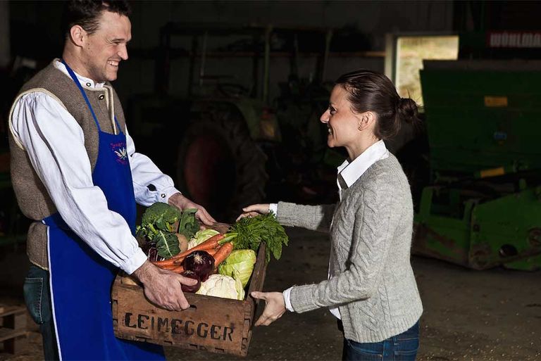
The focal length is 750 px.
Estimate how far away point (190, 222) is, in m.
3.078
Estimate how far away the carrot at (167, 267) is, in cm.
278.7
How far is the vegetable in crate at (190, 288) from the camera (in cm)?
262.3
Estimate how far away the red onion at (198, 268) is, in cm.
273.6
